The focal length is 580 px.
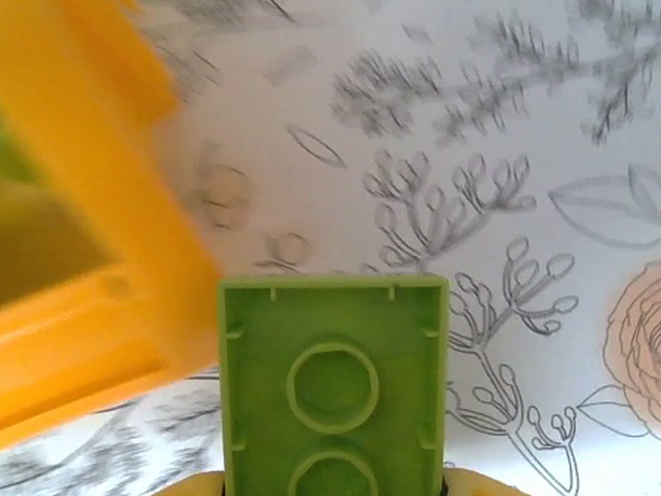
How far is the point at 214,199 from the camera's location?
128 millimetres

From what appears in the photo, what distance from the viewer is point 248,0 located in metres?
0.129

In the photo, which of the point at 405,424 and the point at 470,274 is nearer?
the point at 405,424

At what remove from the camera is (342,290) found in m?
0.077

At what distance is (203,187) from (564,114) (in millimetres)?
80

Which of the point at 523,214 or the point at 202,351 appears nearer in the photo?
the point at 202,351

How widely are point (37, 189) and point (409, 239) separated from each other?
0.083 m

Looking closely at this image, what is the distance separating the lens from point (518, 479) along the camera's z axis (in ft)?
0.404

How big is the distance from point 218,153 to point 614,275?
0.090 metres

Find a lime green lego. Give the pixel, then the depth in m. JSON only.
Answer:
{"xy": [336, 420], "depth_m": 0.077}

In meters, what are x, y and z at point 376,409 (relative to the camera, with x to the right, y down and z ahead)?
(0.006, 0.022, 0.078)

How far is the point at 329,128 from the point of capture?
12.8 centimetres

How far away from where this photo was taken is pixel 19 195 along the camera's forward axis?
0.128 metres

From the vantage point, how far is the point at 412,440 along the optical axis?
0.259ft

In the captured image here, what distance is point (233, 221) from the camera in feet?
0.419

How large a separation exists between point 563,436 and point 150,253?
0.096m

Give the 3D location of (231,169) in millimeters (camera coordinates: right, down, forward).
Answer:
(-22, -17, 128)
